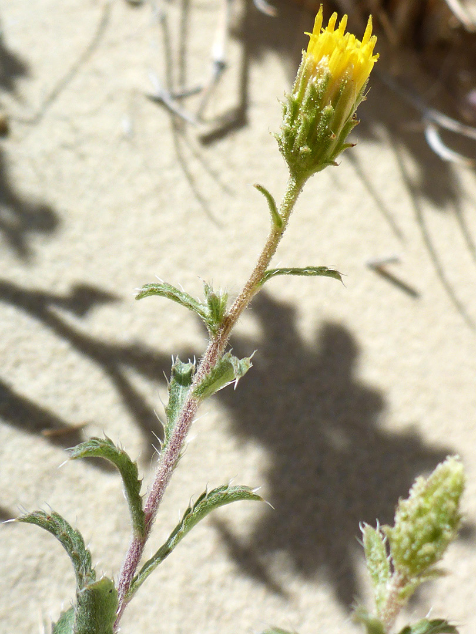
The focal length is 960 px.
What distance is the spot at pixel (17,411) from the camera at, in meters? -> I'd say 0.104 meters.
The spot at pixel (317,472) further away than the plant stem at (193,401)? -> yes
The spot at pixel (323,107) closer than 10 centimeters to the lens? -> yes
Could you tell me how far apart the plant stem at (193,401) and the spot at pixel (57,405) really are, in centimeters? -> I get 3.5 centimeters.
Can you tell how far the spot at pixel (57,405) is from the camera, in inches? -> Approximately 4.2 inches.
